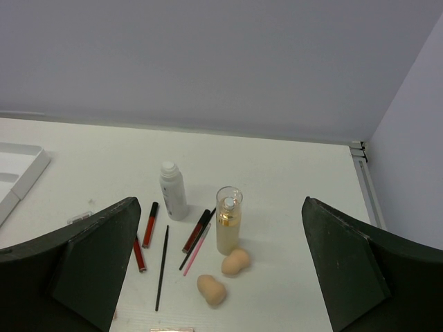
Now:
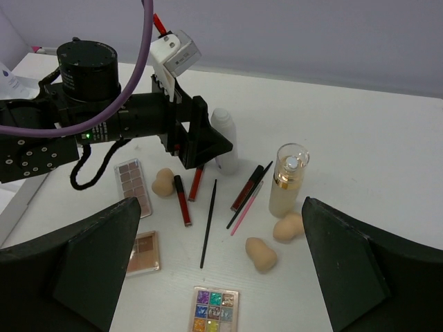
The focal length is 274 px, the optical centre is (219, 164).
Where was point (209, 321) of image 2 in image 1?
out of view
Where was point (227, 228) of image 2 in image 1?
[180, 269]
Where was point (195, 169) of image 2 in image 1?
[148, 217]
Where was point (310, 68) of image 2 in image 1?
[245, 125]
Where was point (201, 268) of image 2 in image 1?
[156, 311]
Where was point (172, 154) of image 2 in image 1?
hidden
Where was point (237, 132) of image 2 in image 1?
[184, 181]
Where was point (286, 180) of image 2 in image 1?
[226, 218]
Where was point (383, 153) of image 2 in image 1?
[308, 192]
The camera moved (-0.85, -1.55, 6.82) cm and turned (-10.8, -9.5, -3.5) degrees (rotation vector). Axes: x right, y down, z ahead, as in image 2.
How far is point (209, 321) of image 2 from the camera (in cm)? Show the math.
Same point in image 1: out of view, so can't triangulate
Depth ≈ 39.8 cm
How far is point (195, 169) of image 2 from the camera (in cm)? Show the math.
Same point in image 1: (148, 217)
Lens distortion: small
Corrected for the turn = (148, 217) rotated by (10.8, 9.5, 3.5) degrees = (194, 161)
Shift in y = 161 - 169 = -8 px, too small to triangulate
Depth ≈ 54.1 cm
